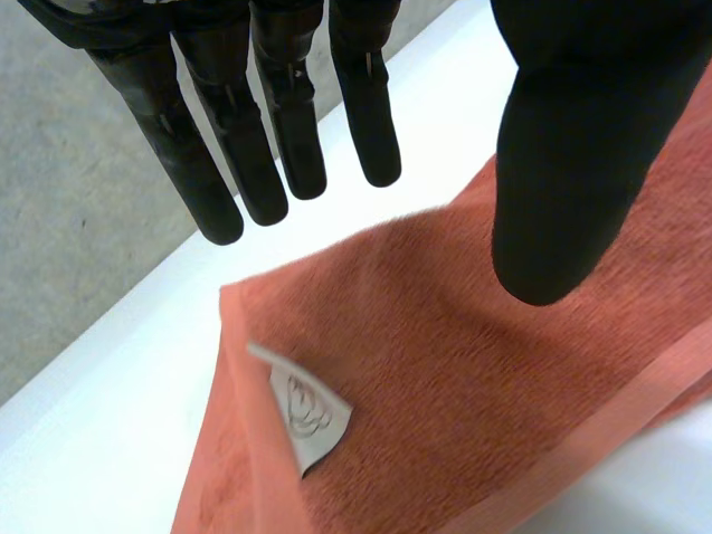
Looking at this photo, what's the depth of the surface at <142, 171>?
About 578 millimetres.
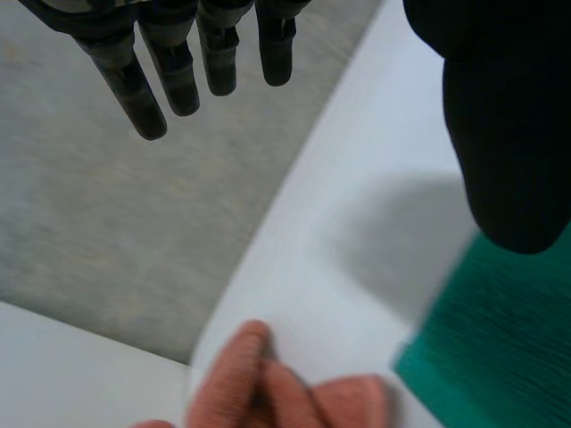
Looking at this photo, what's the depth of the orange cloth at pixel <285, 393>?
About 212 millimetres.
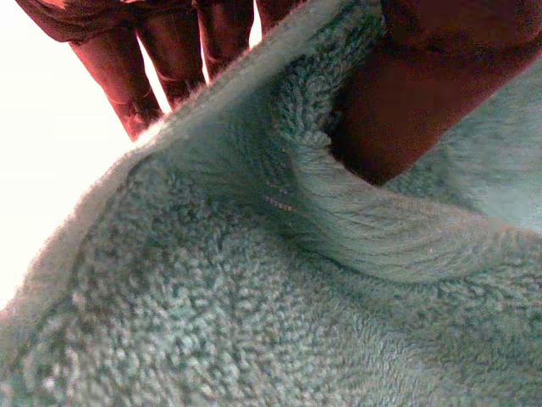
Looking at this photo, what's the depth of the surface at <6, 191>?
About 557 millimetres.
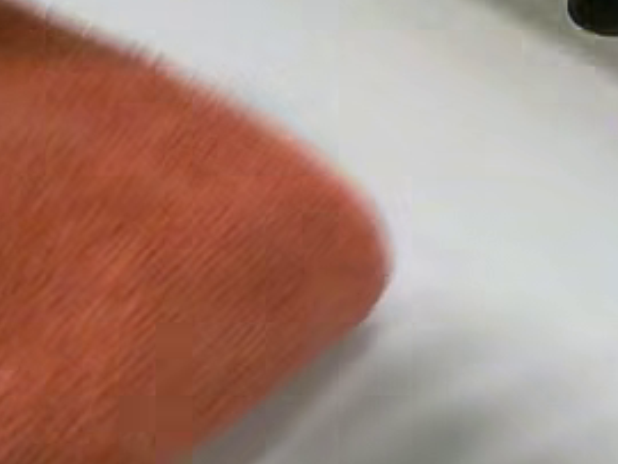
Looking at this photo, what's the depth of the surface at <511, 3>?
About 741 millimetres.
